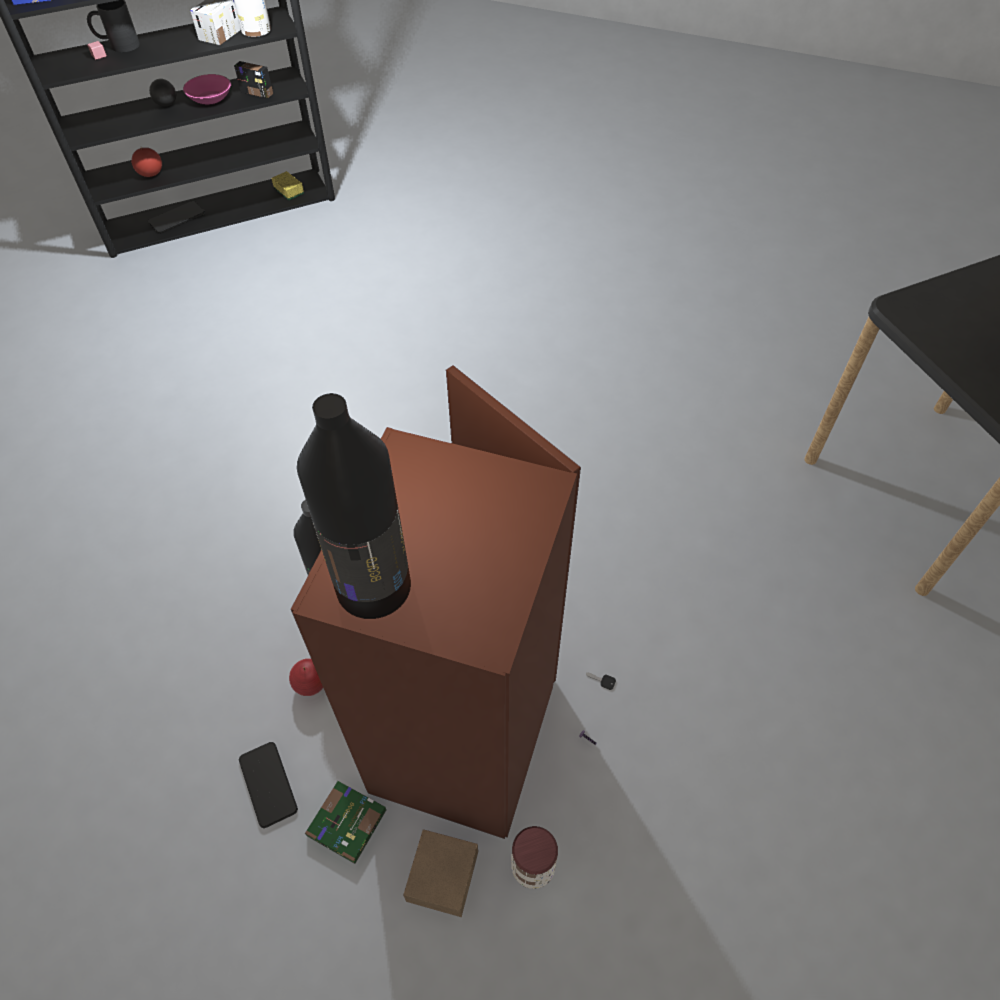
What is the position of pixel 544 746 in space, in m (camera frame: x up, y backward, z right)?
(-0.455, -1.562, 0.082)

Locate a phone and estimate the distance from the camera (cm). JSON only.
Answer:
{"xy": [268, 785], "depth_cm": 151.3}

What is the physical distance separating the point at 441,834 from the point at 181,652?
647mm

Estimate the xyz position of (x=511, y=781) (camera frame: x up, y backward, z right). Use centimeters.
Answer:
(-42.4, -127.4, 1.7)

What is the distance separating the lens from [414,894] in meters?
1.363

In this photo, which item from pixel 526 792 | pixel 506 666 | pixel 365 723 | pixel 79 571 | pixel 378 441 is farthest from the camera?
pixel 79 571

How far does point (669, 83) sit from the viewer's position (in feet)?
9.711

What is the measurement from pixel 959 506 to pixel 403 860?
1399 millimetres

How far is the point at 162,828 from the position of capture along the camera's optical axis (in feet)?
4.850

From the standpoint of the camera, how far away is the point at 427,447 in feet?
3.669

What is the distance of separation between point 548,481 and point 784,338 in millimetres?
1364

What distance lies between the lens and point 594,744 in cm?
155.7

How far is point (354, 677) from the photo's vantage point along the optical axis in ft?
3.525

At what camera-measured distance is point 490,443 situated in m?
1.230

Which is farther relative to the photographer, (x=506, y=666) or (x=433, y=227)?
(x=433, y=227)

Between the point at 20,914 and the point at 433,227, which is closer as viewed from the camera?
the point at 20,914

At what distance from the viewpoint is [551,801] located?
150.3 centimetres

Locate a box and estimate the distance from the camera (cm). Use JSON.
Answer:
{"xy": [441, 873], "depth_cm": 138.2}

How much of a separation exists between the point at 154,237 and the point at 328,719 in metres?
1.596
